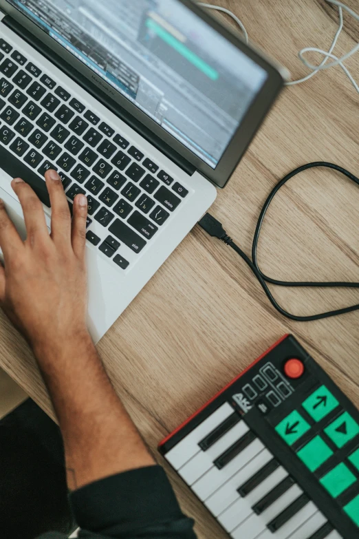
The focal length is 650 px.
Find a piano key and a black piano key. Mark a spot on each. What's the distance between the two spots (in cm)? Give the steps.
Piano key: pixel (212, 453), depth: about 62.1 cm
Black piano key: pixel (234, 449), depth: about 62.1 cm
Gap across the image: about 2.1 cm
Depth gap = 62.1 - 62.1 = 0.0 cm
Straight-line distance = sqrt(gap across the image^2 + depth gap^2) = sqrt(2.1^2 + 0.0^2) = 2.1 cm
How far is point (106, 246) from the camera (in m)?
0.651
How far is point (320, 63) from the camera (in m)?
0.703
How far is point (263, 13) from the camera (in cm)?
70.9
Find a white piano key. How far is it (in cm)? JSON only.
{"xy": [230, 471], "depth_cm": 61.9}
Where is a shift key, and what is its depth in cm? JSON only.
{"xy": [127, 235], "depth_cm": 64.9}
